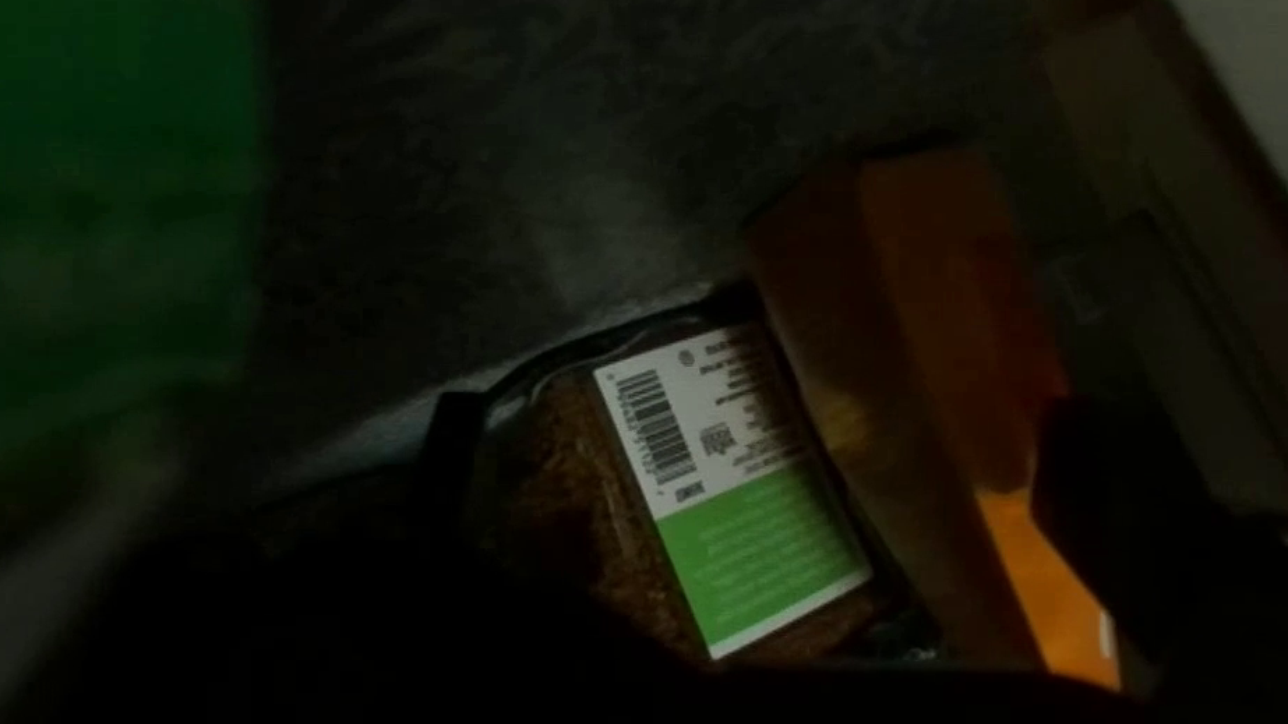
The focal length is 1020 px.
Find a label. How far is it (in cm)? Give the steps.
Position in the image: (717, 447)
Edge pixels: (674, 344), (793, 621)
Size in the image = sqrt((793 - 674)**2 + (621 - 344)**2) = 301 px
Physical size ~ 6.8 cm
Distance = focal length * physical size / size in the image = 1020 * 6.8 / 301 = 23.0 cm
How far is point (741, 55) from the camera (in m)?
0.116
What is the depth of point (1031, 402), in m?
0.160
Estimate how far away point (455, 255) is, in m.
0.144
